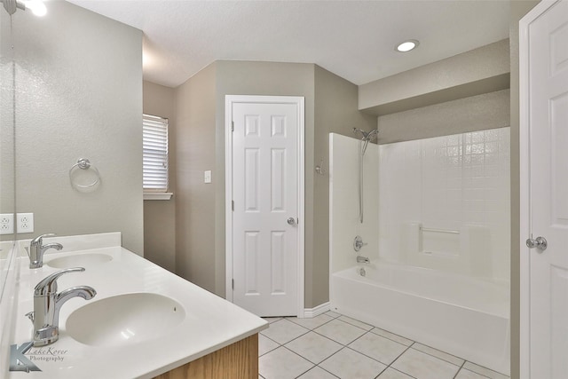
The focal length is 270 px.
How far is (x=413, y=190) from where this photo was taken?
10.2 feet

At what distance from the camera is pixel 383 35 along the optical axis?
84.5 inches

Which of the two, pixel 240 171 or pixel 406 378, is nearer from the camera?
pixel 406 378

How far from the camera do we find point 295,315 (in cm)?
257

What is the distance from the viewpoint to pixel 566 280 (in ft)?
4.00

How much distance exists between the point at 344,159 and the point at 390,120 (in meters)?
0.95

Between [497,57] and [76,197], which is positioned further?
[497,57]

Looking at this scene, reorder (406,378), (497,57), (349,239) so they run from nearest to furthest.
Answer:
(406,378) → (497,57) → (349,239)

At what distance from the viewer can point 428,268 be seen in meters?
2.93

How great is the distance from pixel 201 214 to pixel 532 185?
99.5 inches

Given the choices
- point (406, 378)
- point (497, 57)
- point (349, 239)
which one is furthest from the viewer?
point (349, 239)

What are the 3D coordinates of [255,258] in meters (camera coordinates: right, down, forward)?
(-0.27, 0.65, 2.56)

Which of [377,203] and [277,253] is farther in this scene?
[377,203]

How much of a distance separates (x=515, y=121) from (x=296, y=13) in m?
1.51

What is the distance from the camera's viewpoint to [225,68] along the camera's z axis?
100 inches

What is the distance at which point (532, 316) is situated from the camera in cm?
137

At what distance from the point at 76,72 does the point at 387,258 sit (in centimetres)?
338

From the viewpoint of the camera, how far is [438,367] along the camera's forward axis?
182 cm

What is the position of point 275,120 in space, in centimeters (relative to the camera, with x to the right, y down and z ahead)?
(-8, -65, 255)

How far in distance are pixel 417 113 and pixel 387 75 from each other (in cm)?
60

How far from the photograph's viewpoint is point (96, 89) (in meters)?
1.80

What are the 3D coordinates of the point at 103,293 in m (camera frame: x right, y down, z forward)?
(-0.65, 0.38, 0.98)

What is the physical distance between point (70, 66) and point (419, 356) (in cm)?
303
